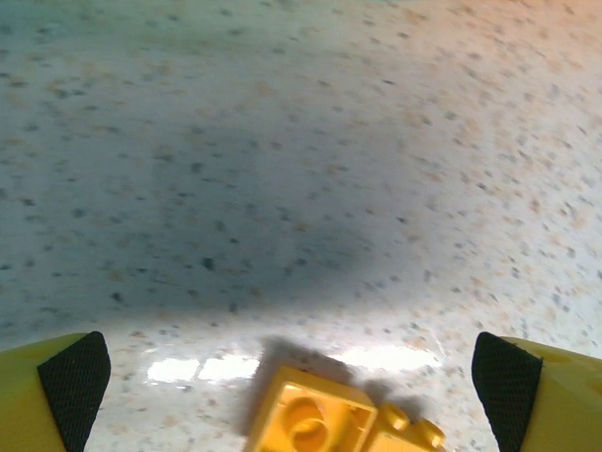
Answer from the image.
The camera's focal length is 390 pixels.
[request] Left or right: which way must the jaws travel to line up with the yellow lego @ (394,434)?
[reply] right
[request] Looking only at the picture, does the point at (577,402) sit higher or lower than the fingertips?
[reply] lower
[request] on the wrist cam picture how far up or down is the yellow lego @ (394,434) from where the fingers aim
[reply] down 42 mm
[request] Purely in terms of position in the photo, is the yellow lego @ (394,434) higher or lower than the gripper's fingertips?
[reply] lower
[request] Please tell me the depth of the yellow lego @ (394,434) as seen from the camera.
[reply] 119 mm
